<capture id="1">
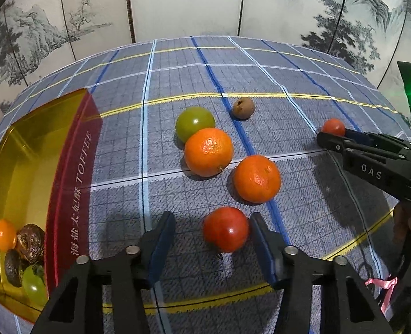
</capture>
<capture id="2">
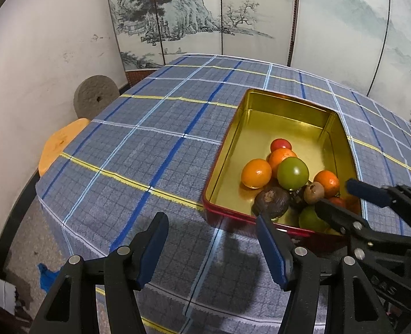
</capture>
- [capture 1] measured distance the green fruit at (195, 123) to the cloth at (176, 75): 16.2cm
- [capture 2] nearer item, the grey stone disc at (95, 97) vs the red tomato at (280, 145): the red tomato
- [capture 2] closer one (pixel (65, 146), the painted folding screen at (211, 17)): pixel (65, 146)
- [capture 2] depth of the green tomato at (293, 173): 16.8cm
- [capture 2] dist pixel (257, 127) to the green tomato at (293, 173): 14.6cm
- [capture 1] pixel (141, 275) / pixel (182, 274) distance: 5.7cm
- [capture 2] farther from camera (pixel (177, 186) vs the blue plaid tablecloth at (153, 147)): the blue plaid tablecloth at (153, 147)
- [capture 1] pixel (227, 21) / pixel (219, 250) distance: 89.3cm
